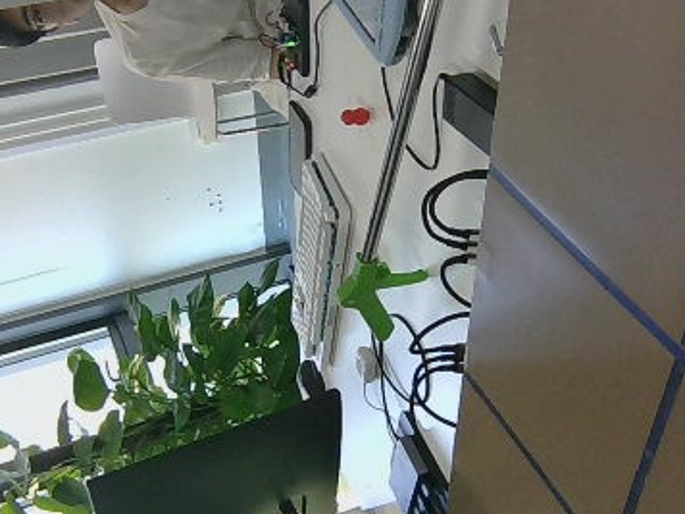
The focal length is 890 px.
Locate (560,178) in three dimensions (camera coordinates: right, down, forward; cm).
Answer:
(15.7, -5.7, 64.1)

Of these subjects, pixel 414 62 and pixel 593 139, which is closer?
pixel 593 139

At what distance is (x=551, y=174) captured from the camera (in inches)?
25.58

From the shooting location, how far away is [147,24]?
5.082ft

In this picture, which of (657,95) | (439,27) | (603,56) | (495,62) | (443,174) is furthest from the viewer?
(443,174)

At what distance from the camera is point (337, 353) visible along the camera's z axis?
1531 millimetres

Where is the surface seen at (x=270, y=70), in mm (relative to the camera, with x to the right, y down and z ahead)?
(-132, -342, 1636)

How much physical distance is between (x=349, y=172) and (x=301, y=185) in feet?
0.593

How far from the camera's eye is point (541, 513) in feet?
2.663

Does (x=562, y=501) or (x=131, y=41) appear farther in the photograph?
(x=131, y=41)

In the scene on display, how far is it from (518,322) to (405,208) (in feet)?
1.137

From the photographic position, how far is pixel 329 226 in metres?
1.306

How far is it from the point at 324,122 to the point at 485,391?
56.6 cm

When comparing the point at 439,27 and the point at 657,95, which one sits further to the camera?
the point at 439,27

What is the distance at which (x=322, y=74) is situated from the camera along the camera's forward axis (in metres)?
1.244

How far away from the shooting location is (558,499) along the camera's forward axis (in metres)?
0.775

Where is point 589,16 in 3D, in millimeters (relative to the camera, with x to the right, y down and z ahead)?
(156, -152, 564)

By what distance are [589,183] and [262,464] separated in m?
0.634

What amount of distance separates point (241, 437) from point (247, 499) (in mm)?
120

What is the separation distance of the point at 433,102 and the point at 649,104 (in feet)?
1.394

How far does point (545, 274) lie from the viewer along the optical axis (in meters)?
0.695

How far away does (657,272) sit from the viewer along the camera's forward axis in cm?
56.8

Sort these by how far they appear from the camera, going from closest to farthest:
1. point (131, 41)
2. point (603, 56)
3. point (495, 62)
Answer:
point (603, 56), point (495, 62), point (131, 41)
